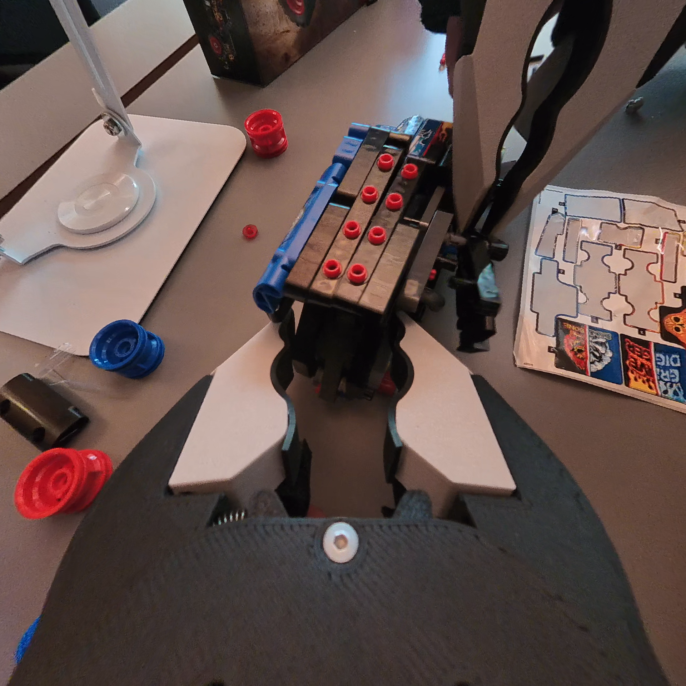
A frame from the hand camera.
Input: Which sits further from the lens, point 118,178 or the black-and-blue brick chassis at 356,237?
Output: point 118,178
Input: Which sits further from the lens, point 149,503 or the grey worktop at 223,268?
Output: the grey worktop at 223,268
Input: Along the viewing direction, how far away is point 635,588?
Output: approx. 12.0 centimetres
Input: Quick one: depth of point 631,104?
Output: approx. 22.3 centimetres
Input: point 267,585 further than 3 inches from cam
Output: no
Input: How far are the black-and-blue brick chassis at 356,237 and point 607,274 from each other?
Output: approx. 17.5 centimetres
